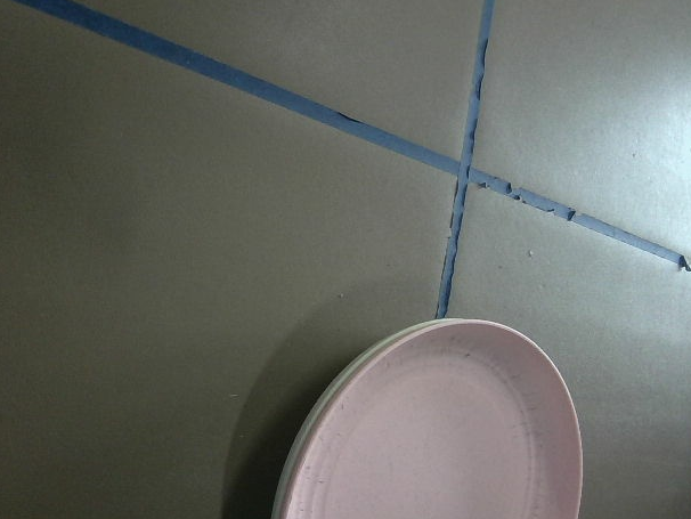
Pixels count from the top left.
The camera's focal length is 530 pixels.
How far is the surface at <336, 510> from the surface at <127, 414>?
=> 12.6 cm.
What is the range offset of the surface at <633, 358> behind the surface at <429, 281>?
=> 12.7 cm.
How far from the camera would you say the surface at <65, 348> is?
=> 23.5 cm.
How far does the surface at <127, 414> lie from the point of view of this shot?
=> 24.9 cm.
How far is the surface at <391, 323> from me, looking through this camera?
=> 33.1 cm.
